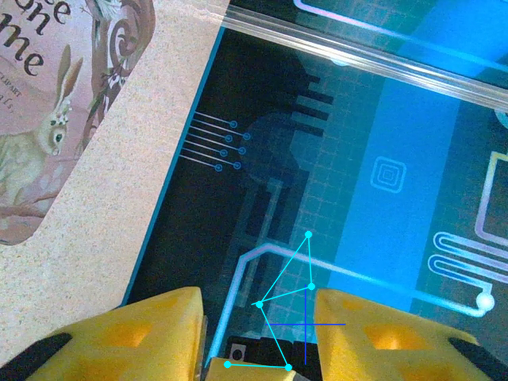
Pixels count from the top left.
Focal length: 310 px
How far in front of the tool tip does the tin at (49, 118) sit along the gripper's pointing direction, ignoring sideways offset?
Roughly 82 mm

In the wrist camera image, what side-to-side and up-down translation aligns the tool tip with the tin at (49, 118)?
Left by 104 mm, up by 36 mm

